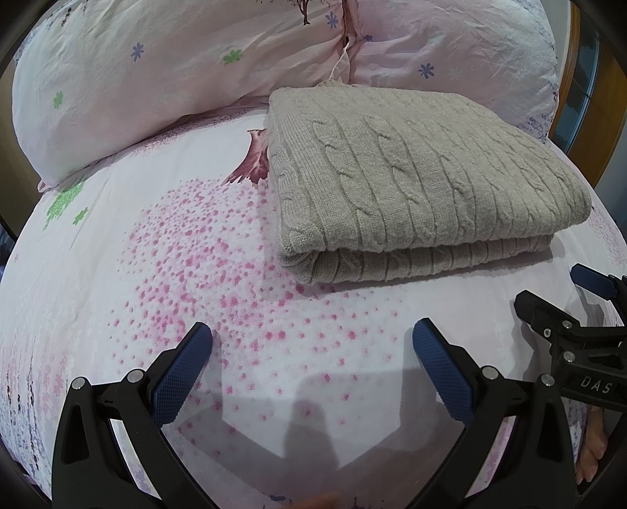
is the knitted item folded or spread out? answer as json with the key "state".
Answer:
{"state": "folded"}
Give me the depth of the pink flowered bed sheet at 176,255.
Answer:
142 mm
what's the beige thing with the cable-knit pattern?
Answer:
it's a piece of knitwear, maybe a sweater or a blanket.
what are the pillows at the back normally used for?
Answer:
they're used for resting your head on while sleeping or lying down.
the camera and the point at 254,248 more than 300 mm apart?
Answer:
No
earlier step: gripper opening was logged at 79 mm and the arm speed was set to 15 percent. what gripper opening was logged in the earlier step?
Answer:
the gripper opening was logged at 79 mm.
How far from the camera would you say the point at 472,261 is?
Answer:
127 mm
